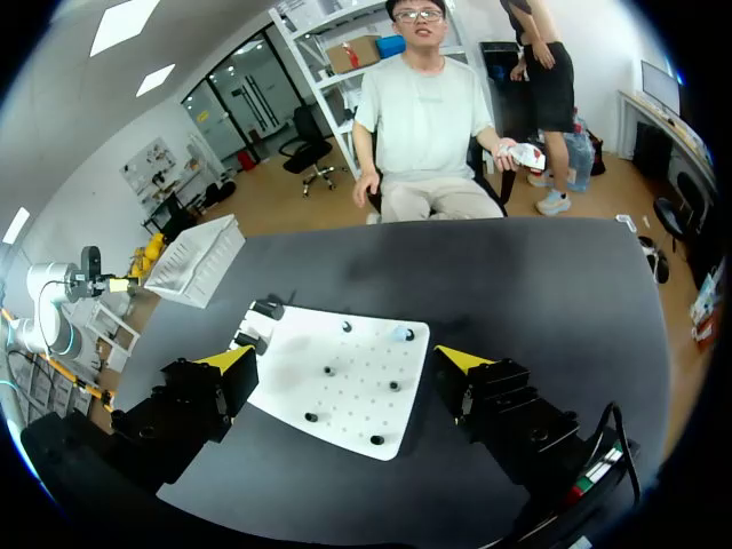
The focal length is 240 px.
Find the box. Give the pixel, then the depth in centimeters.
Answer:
(207,256), 47.8 centimeters

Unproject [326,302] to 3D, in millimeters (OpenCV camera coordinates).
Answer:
(-38, 52, 352)

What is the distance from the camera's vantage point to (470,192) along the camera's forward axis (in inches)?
27.45

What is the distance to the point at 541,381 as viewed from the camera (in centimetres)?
16.8

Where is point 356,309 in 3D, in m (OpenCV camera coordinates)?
(0.005, 0.057, 0.324)

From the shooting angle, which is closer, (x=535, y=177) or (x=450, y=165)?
(x=450, y=165)

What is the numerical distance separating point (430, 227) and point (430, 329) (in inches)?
7.09

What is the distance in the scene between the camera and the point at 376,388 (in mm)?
235

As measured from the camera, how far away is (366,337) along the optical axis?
281 mm

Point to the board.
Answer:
(344, 394)

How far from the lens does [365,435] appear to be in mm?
203

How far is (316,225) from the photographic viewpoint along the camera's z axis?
6.306 feet

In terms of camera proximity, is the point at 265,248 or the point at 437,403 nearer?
the point at 437,403

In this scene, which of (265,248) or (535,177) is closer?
(265,248)

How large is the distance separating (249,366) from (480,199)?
765 mm

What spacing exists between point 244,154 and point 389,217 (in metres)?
4.26

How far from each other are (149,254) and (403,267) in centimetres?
346.8

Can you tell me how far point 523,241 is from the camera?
283 millimetres

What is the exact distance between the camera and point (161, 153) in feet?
9.83

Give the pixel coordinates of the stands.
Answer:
(267, 305)
